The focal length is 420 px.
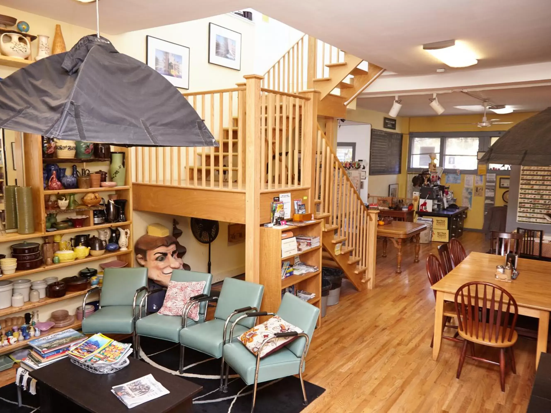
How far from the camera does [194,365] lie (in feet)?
12.4

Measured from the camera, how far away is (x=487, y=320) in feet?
13.5

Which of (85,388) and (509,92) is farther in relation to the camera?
(509,92)

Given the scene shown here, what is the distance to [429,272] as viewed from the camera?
4.05 metres

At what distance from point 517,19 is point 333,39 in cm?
159

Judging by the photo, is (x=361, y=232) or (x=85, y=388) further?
(x=361, y=232)

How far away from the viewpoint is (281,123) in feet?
18.1

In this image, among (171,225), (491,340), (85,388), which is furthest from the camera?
(171,225)

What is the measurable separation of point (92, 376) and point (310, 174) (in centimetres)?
286

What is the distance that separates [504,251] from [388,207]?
356cm

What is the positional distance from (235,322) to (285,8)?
2.54m

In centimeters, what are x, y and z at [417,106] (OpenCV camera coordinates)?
(295, -209, 884)

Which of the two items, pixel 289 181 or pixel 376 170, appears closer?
pixel 289 181

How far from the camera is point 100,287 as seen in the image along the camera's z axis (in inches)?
163

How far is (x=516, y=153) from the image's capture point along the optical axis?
8.58ft

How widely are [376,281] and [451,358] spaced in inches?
100

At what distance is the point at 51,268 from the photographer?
3.96 metres

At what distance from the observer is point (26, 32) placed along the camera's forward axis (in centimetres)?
378

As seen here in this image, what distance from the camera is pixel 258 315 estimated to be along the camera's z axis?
350 centimetres

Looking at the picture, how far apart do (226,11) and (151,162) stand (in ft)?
7.14

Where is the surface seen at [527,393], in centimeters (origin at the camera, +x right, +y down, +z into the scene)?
(204, 152, 345)

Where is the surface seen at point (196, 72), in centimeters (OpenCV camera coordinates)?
(-109, -185, 584)

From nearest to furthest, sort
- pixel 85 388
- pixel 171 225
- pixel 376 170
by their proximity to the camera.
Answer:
pixel 85 388, pixel 171 225, pixel 376 170
